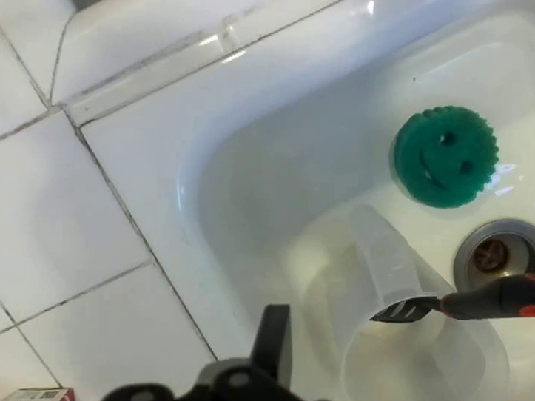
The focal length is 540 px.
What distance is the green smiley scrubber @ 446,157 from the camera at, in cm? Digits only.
52.1

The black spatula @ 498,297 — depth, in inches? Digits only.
11.6

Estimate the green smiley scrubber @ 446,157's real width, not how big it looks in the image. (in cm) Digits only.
10.3

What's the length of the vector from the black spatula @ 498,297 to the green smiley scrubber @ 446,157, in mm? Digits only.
256

